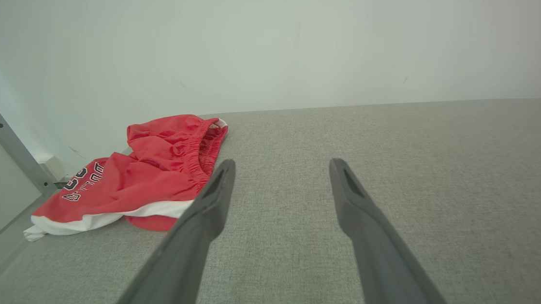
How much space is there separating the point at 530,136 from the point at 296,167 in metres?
0.326

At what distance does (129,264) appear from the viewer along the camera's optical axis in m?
0.227

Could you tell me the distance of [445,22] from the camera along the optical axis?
0.514 metres

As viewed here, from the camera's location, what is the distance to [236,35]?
1.897ft

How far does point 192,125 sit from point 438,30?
580 millimetres

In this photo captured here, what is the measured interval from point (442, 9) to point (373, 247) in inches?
25.80

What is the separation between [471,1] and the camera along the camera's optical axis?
486 millimetres

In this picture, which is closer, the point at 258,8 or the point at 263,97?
the point at 258,8

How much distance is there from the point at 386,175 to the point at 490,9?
542mm

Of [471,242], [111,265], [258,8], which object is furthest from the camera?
[258,8]

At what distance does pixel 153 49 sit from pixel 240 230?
1.898 feet

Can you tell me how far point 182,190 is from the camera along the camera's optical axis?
231 millimetres

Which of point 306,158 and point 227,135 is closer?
point 306,158

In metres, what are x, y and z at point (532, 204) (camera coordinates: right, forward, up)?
(0.257, 0.209, -0.051)

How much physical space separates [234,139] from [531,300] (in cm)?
36.7

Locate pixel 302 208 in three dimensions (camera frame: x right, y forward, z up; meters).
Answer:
(0.034, 0.244, -0.059)

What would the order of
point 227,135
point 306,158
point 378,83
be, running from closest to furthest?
point 306,158 → point 227,135 → point 378,83

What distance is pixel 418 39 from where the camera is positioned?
0.537 metres

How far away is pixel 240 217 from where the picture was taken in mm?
248

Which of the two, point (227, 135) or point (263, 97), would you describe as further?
point (263, 97)

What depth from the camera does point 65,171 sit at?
2.814 feet

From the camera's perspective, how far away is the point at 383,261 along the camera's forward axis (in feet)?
0.208

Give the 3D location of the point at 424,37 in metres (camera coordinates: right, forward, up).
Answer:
(0.358, 0.534, 0.267)
